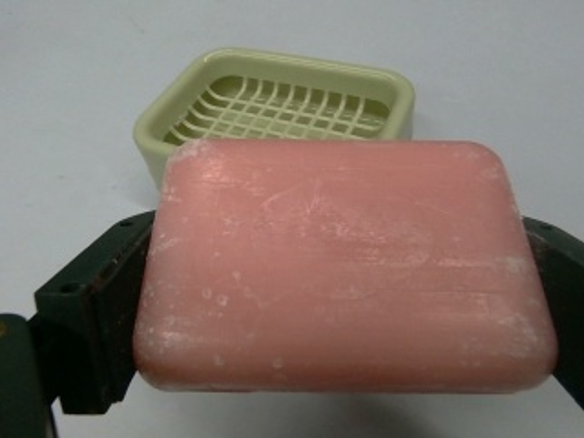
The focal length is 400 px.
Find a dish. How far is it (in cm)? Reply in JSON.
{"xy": [276, 104], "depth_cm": 21.6}
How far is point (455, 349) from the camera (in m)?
0.063
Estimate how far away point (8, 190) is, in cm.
22.2
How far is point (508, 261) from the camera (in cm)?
7.0
